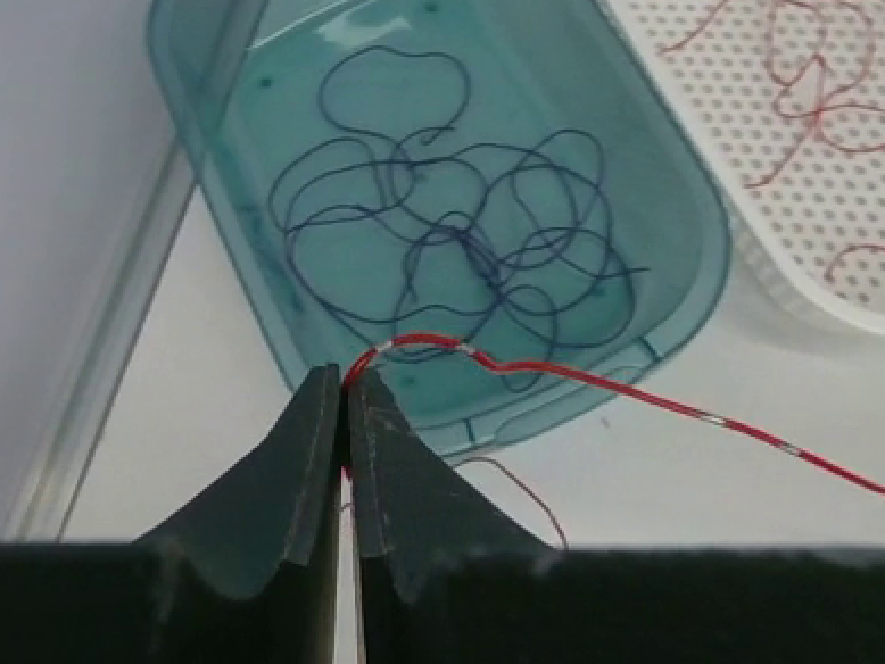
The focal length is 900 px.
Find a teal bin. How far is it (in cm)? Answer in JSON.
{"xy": [428, 139], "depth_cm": 58.8}
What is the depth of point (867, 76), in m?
0.564
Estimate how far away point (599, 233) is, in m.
0.552
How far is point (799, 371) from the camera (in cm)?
51.3
